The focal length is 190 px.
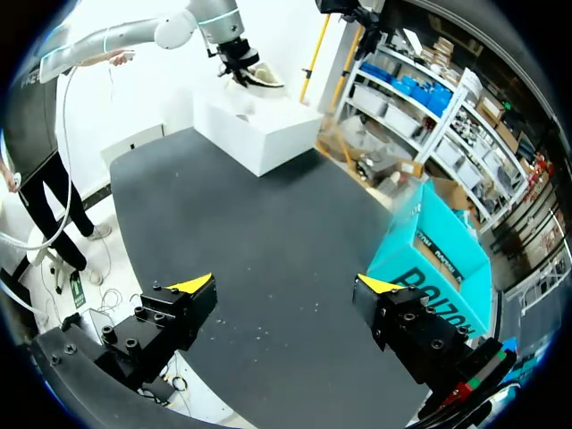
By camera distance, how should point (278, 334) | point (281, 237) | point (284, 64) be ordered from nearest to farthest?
point (278, 334)
point (281, 237)
point (284, 64)

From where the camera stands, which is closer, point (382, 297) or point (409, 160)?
point (382, 297)

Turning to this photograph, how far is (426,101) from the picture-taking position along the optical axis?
1.335 metres

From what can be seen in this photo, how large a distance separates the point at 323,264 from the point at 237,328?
0.227m

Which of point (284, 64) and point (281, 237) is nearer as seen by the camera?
point (281, 237)

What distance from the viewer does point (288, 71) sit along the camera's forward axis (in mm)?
1615

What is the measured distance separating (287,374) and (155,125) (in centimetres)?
126.4

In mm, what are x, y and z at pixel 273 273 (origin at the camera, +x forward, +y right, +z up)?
(364, -27, -123)

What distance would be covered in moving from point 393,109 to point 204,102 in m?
1.943

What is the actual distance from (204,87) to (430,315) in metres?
1.564

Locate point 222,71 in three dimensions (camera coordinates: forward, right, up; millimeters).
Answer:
(390, -180, 390)

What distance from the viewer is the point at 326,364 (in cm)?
26.5

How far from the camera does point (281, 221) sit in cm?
45.1

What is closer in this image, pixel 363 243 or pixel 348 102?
pixel 363 243

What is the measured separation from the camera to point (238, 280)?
338mm

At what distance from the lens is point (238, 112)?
72.5 centimetres

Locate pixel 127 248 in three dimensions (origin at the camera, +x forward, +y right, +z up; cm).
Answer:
(30.3, -35.7, -8.1)

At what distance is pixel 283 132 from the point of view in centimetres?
47.5

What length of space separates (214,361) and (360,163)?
1906 millimetres

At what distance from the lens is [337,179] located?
1.982 ft

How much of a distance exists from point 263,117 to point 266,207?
497 mm

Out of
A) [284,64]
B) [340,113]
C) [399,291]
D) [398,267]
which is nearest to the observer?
[399,291]

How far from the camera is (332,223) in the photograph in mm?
481
